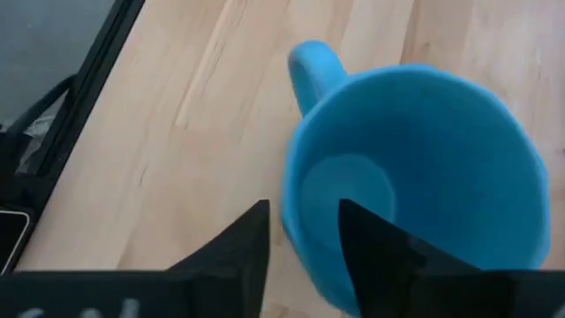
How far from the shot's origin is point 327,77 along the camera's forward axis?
0.11 m

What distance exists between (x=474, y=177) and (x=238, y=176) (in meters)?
0.13

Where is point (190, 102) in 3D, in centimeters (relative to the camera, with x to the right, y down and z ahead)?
(-6.3, -4.1, 19.9)

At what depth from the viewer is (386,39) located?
21.6 cm

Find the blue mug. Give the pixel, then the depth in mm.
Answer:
(415, 177), 141 mm

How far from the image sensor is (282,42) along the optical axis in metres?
0.21

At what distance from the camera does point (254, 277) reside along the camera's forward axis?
0.07 meters

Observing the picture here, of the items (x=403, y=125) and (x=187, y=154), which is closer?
(x=403, y=125)

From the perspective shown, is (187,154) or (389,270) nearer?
(389,270)

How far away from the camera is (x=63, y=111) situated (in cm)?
19.1

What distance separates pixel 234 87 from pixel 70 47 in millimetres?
121

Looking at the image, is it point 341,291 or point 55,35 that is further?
point 55,35

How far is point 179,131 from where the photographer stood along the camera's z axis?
0.19 meters

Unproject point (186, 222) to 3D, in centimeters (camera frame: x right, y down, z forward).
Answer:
(-5.9, 3.9, 18.1)

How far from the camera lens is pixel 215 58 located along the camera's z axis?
207 millimetres

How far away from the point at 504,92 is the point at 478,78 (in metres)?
0.02

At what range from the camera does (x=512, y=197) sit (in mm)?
100
